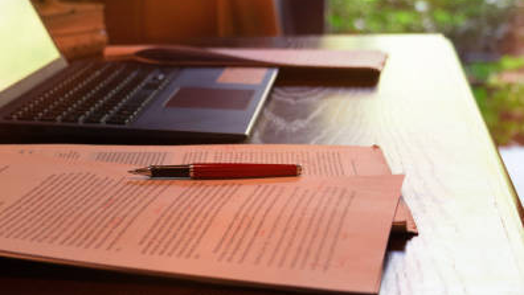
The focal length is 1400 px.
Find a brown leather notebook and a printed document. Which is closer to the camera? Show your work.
Brown leather notebook: at (266, 58), depth ≈ 141.6 cm
Printed document: at (154, 220), depth ≈ 87.2 cm
Comparison: 87.2 < 141.6
Closer: printed document
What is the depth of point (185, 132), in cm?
108.5
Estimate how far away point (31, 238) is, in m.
0.847
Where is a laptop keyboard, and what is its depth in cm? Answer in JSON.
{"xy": [97, 94], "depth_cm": 121.8}
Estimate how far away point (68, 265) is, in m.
0.827
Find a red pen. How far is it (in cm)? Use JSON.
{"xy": [218, 171], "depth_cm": 95.2}
